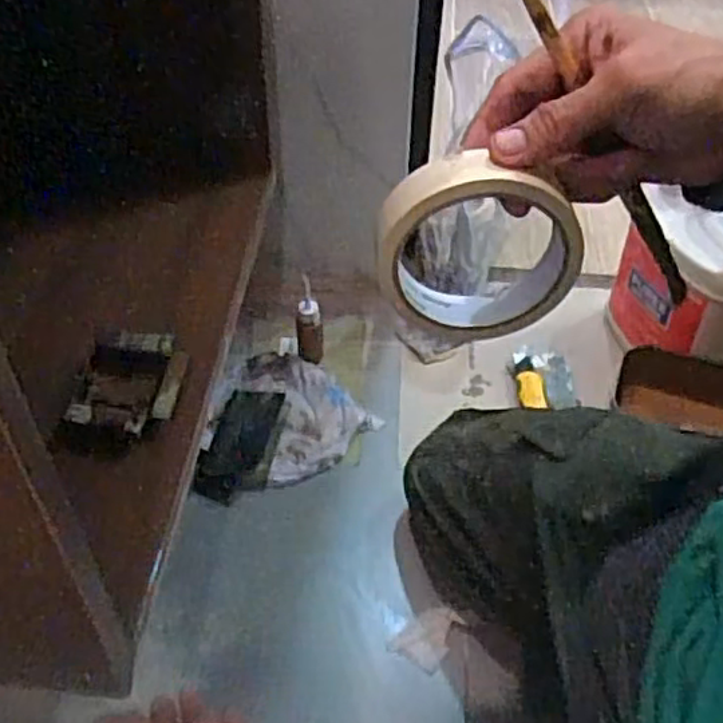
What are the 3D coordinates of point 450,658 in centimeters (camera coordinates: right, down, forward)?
(8.0, 26.7, 74.6)

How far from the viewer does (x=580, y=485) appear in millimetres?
607

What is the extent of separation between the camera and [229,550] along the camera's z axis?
831 millimetres

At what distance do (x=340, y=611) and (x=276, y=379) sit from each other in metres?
0.297

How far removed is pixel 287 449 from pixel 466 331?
52.6 cm

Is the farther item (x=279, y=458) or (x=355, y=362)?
(x=355, y=362)

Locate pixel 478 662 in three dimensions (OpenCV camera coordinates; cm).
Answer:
(10.5, 26.9, 74.1)

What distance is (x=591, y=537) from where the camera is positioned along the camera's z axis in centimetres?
57.7

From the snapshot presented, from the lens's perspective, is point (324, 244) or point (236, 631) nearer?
point (236, 631)

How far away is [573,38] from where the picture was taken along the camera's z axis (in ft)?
1.194

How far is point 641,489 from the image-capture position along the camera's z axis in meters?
0.578

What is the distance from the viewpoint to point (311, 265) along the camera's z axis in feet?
3.655

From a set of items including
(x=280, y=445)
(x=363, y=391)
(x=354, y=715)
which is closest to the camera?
(x=354, y=715)

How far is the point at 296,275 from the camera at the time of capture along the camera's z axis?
1.116 meters

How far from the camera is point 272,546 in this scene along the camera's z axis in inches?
33.42

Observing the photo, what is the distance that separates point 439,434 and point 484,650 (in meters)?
0.201

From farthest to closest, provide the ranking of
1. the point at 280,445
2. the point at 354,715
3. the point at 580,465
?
1. the point at 280,445
2. the point at 354,715
3. the point at 580,465

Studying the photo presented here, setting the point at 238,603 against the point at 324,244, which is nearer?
the point at 238,603

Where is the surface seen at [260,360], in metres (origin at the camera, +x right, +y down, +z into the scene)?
(-0.124, -0.001, 1.006)

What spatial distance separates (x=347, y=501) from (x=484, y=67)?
1.955 feet

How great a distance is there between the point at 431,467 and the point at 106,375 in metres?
0.316

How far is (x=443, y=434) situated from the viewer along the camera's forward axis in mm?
806

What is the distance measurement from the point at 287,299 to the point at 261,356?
137mm
